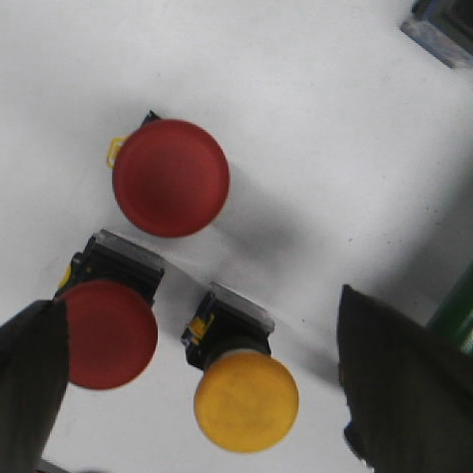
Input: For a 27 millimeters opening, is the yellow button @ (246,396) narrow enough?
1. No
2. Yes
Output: 1
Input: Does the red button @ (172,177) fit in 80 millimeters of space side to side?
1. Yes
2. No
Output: 1
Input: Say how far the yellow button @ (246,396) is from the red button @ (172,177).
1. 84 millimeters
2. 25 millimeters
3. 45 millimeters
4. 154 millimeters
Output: 1
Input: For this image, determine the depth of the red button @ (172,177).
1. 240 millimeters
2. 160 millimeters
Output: 2
